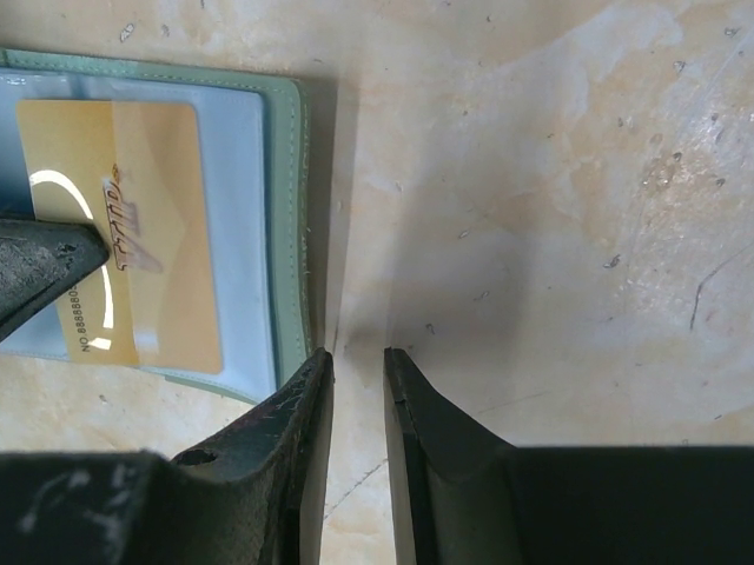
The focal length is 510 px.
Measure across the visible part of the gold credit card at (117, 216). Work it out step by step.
Real span ~ 8.5 cm
Edge pixels: (105, 102), (134, 364)
Span in pixels = sqrt((134 - 105)**2 + (364 - 102)**2) = 264 px
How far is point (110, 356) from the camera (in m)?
0.176
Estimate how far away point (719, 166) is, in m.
0.109
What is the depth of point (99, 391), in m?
0.201
